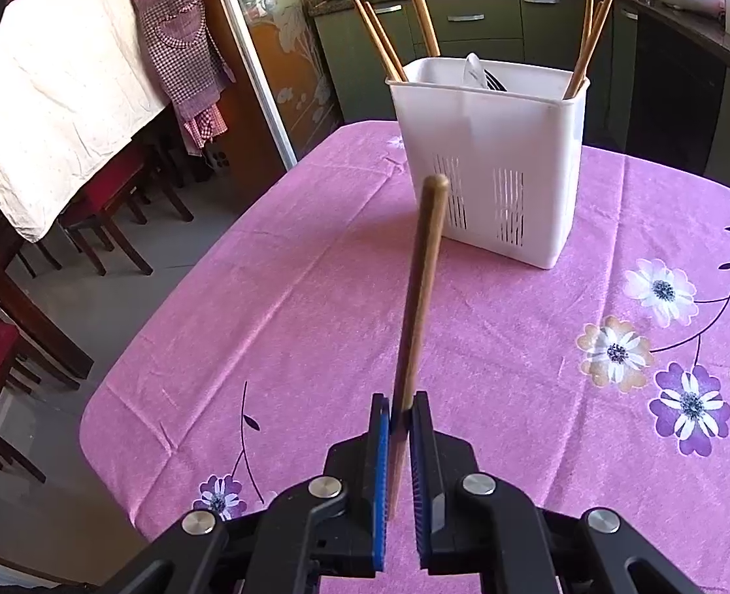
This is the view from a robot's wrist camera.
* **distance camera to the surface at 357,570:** 65 mm.
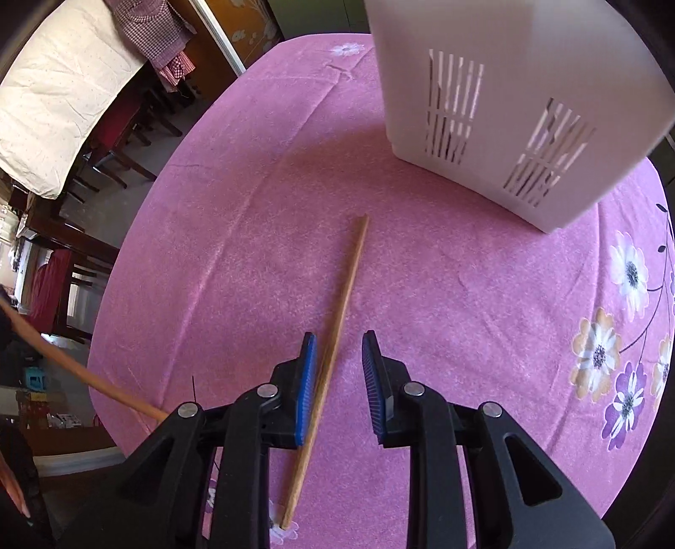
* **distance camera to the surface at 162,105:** 1417 mm.
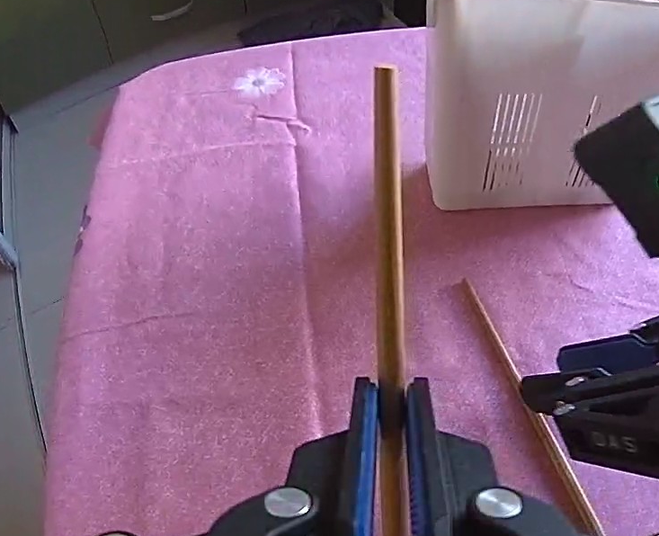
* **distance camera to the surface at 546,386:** 224 mm.
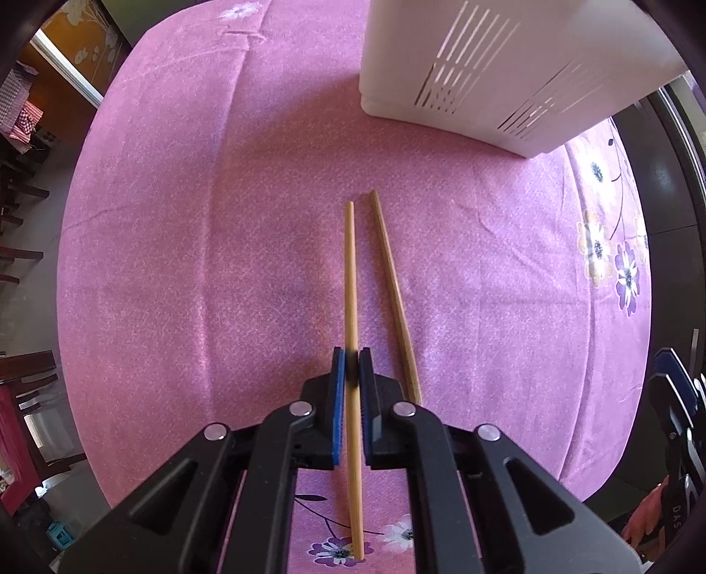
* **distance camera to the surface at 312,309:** 135 mm.
